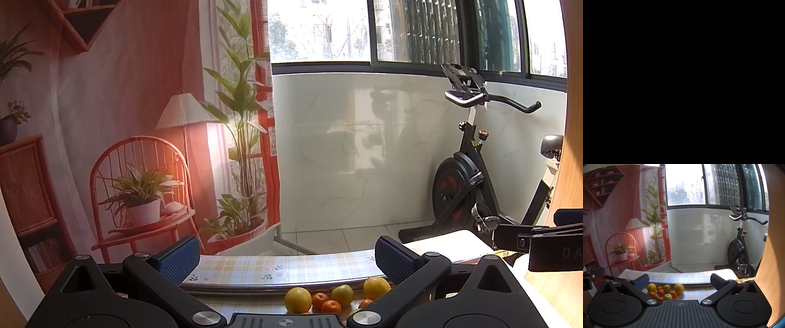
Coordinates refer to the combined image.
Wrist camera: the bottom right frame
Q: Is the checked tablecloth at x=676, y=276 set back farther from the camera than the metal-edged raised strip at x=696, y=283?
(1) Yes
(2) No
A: (1)
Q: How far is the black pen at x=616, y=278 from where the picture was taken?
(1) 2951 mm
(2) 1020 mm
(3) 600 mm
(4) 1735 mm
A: (3)
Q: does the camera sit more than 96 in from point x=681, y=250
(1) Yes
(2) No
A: (2)
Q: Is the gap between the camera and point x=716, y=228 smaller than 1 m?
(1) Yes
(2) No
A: (2)
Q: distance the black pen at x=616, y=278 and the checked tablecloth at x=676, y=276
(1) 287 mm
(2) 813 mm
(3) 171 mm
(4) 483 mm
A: (4)
